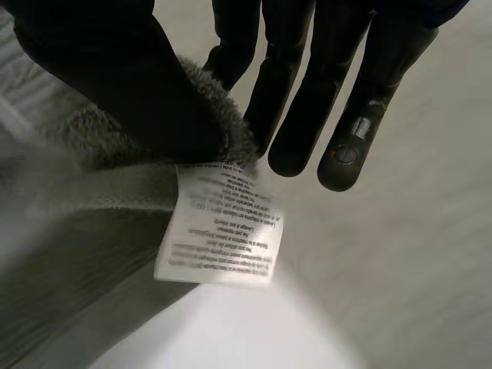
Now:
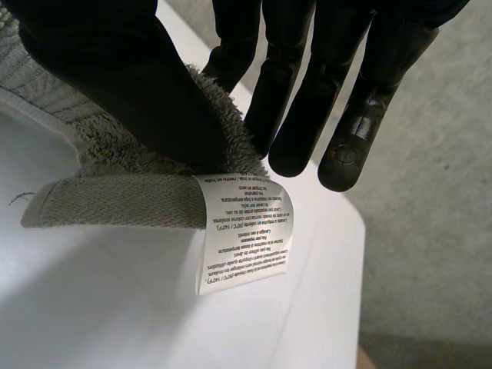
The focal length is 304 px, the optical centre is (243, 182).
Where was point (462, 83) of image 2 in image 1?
[441, 239]
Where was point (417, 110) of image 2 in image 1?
[399, 263]
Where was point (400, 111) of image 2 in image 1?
[380, 262]
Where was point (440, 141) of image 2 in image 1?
[426, 297]
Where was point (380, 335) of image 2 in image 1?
out of view
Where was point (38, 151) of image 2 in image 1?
out of view
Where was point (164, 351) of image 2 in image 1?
out of view
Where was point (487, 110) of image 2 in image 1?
[470, 269]
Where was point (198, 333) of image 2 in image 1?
out of view
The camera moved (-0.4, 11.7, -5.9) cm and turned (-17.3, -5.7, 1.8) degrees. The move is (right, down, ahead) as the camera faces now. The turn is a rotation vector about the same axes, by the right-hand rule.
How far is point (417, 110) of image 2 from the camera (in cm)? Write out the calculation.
Same point in image 1: (399, 263)
Lens distortion: small
Without the rotation = (399, 263) rotated by (17.3, 5.7, -1.8) degrees = (435, 166)
Disparity in y = 166 - 110 = 56 px
Pixels from centre = 166 - 182 = -16 px
Depth = (focal length * move down - pixels from centre * move ahead) / disparity = (304 * 11.7 - (-16) * (-5.9)) / 56 = (3556.8 - 94.4) / 56 = 3462.4 / 56 = 61.8 cm
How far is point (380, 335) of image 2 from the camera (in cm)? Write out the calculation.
Same point in image 1: out of view, so can't triangulate
Estimated depth ~ 86.9 cm
